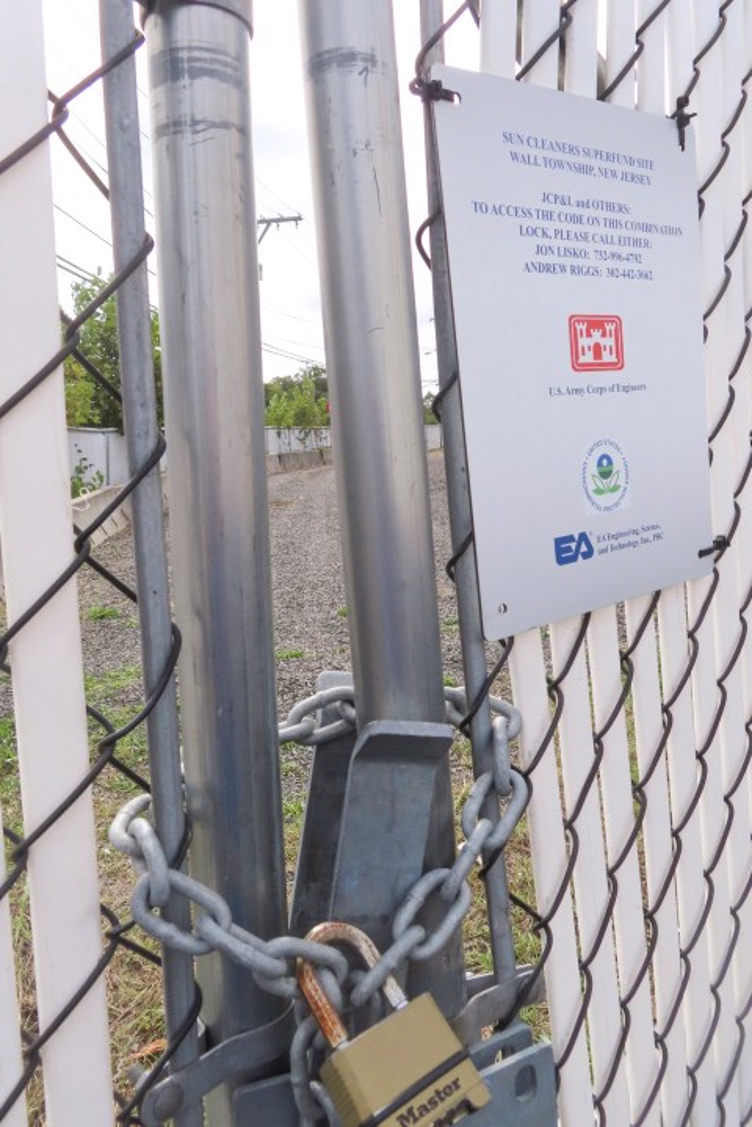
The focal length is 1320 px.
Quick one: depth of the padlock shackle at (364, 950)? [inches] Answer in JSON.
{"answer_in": 21.5}
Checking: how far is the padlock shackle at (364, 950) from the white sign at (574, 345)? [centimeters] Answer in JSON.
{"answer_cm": 31.0}
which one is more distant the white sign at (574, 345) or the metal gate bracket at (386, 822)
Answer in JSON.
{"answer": "white sign"}
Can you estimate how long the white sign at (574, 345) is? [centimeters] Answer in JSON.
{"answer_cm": 25.8}
